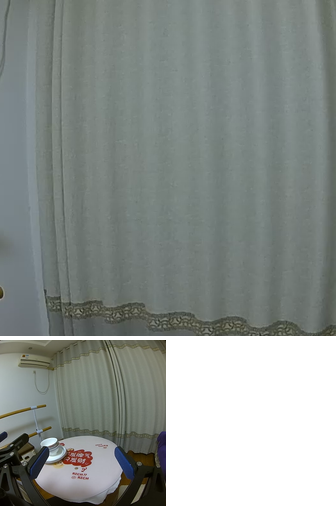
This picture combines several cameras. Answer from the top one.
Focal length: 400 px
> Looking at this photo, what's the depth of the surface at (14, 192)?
6.6 ft
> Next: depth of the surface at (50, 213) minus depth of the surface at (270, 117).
1.5 ft
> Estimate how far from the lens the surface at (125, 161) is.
6.0 ft
